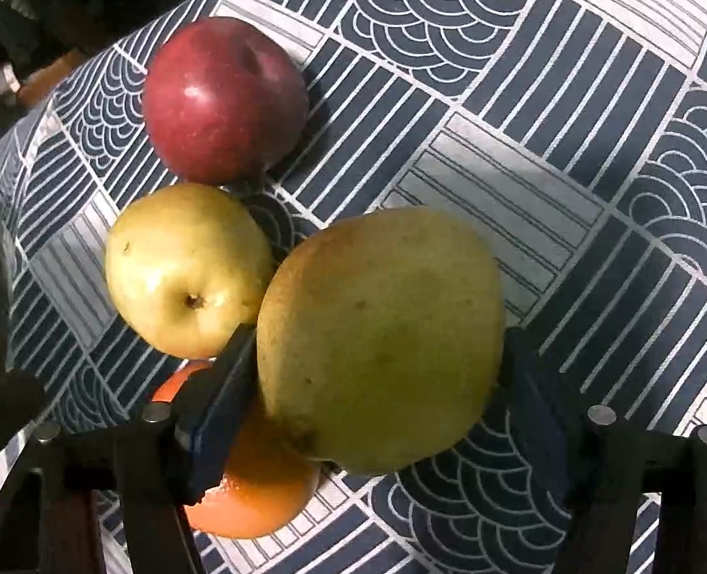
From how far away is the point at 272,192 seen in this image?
175 mm

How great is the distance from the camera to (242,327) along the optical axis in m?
0.114

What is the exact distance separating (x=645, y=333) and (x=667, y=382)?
2.1 cm

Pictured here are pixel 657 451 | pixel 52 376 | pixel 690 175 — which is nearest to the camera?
pixel 657 451

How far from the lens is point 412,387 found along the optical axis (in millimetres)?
89

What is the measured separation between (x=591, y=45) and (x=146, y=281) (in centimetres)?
18.4

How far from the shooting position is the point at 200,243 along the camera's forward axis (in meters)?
0.112

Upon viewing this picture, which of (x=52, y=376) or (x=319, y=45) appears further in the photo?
(x=52, y=376)

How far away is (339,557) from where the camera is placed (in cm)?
13.7

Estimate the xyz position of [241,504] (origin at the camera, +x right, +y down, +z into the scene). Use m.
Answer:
(-0.034, 0.067, 0.108)

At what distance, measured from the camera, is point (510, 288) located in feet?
0.447

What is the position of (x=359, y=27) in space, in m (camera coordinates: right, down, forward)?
(0.001, -0.118, 0.159)

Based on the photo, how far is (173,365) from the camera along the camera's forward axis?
0.593 feet

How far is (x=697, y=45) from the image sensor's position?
10.1 centimetres

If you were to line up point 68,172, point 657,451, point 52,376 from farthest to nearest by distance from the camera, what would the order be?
1. point 68,172
2. point 52,376
3. point 657,451

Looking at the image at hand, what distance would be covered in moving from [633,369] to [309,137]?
0.161 metres

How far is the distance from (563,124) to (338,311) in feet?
0.373

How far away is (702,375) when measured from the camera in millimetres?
101

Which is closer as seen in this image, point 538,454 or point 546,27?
point 538,454

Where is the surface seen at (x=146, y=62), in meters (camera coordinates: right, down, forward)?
(-0.133, -0.134, 0.201)

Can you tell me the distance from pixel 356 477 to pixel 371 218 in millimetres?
99

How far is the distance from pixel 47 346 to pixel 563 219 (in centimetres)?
28.3

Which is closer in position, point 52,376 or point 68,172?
point 52,376
